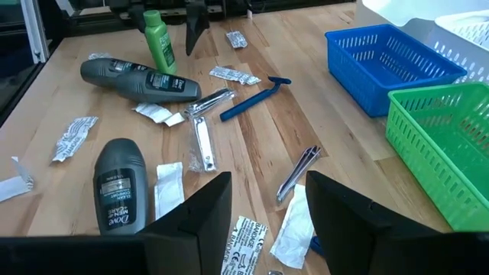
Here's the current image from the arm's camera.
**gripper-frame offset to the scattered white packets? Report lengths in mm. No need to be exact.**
left by 95 mm, down by 77 mm and forward by 115 mm

